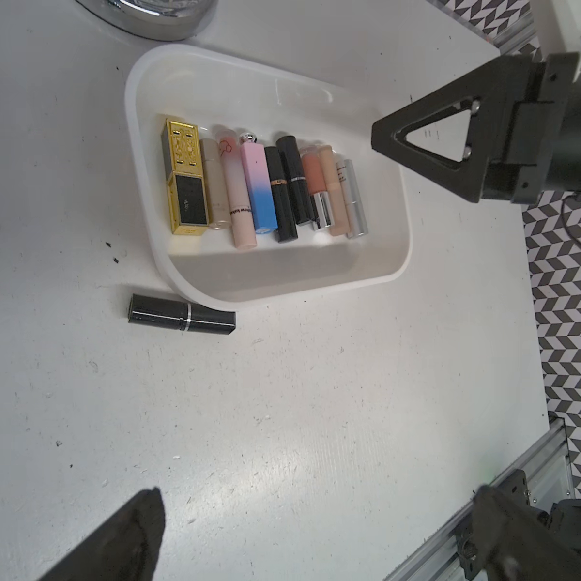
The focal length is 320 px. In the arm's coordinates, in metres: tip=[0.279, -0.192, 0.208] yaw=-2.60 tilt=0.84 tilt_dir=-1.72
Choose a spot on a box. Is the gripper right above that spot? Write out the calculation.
Box: pixel (406, 236)
Going straight down, the gripper lands at: (157, 413)
Offset right in the image ≈ 0.242 m
Offset up in the image ≈ 0.169 m
Image right, in the arm's axes = (cos(yaw), sin(yaw)) = (cos(-2.60), sin(-2.60)) = (-0.857, -0.516)
Image up, in the arm's axes = (-sin(yaw), cos(yaw)) = (0.516, -0.857)
Move = offset right · image right + offset up · image up = 0.242 · (-0.857, -0.516) + 0.169 · (0.516, -0.857) = (-0.120, -0.270) m
Goal = tip + move = (0.279, -0.192) + (-0.120, -0.270) = (0.159, -0.462) m
Length of the move = √((-0.120)² + (-0.270)²) = 0.295 m
Lined up (within 0.02 m)? 0.295 ≥ 0.02, so no
